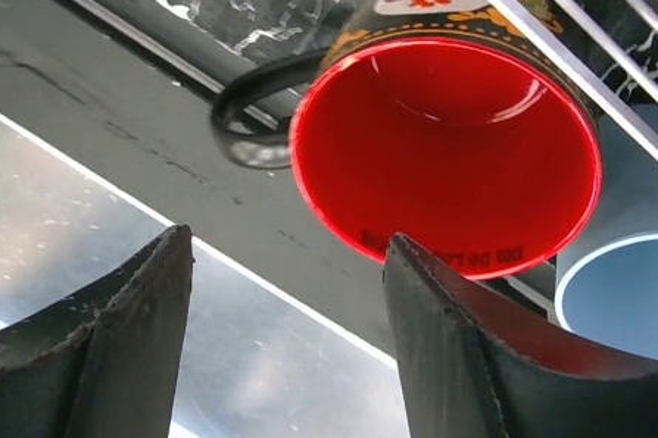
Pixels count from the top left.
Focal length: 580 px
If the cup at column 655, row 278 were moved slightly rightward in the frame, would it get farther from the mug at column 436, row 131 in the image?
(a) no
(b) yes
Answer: b
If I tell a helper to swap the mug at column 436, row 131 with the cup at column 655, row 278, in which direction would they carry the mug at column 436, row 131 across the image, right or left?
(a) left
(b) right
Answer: b
